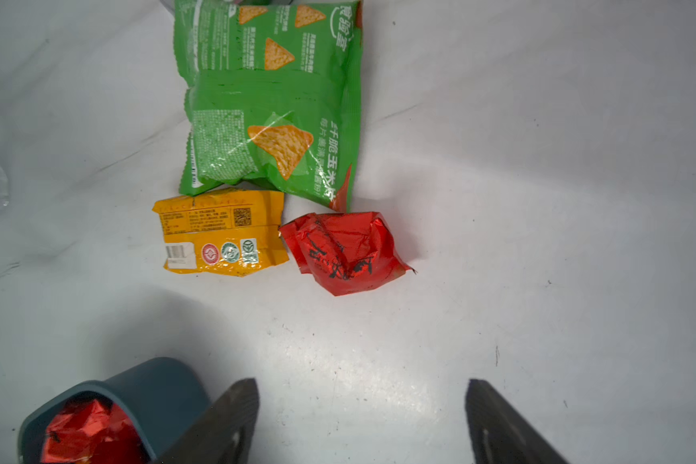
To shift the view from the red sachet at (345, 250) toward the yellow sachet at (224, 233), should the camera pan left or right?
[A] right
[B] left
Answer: B
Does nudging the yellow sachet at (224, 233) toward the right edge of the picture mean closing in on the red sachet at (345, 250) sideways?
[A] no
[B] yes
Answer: B
